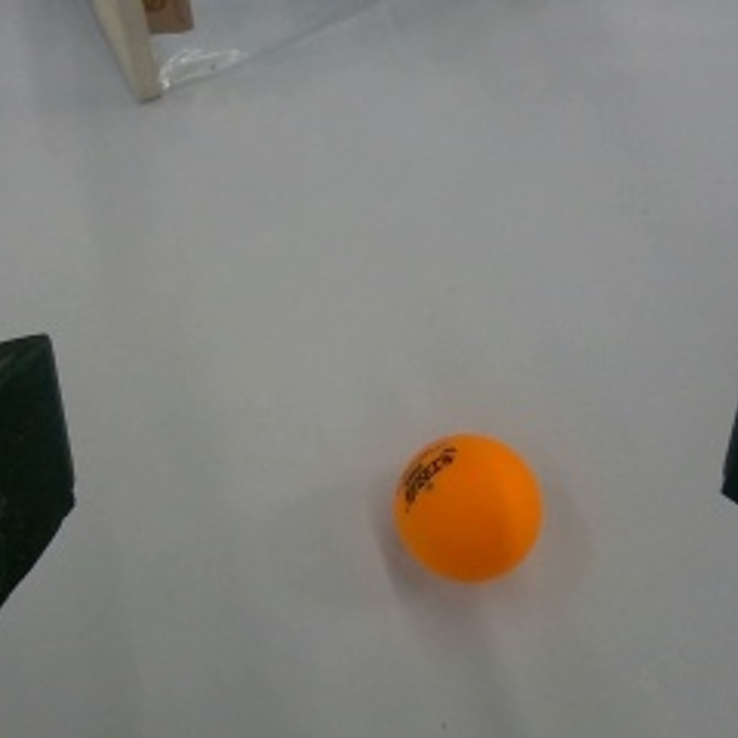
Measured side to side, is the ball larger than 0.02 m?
Yep
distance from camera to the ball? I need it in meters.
Around 0.169 m
